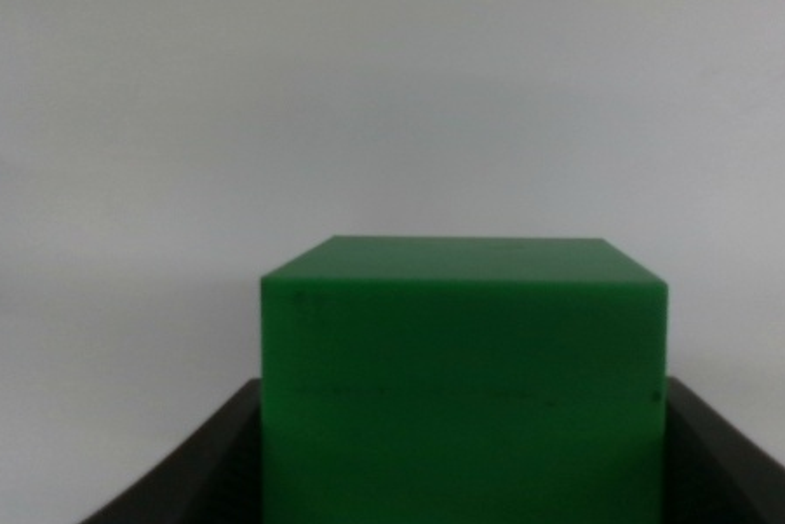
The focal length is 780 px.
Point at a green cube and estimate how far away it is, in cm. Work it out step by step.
Pixel: (465, 350)
Edge pixels: (263, 389), (664, 389)
Size in pixels = 664 − 263 = 401 px
Actual size ≈ 5.1 cm
Distance from the camera = focal length × actual size / size in pixels = 780 × 5.1 / 401 = 9.9 cm
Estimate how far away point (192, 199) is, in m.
0.260
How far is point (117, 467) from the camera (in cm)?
25.7
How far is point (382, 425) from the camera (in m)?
0.101
